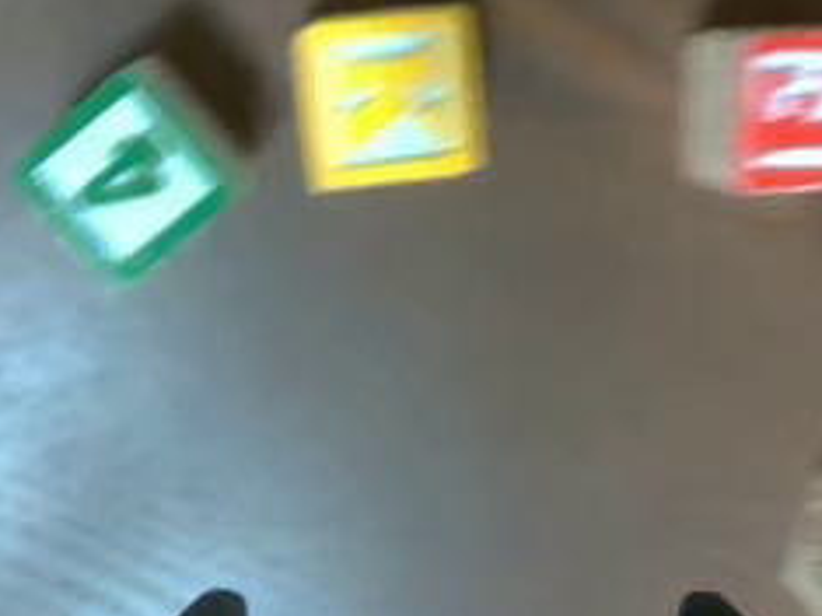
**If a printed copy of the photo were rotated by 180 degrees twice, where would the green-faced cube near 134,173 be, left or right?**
Left

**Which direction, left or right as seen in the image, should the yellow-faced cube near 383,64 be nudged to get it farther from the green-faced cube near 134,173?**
Right

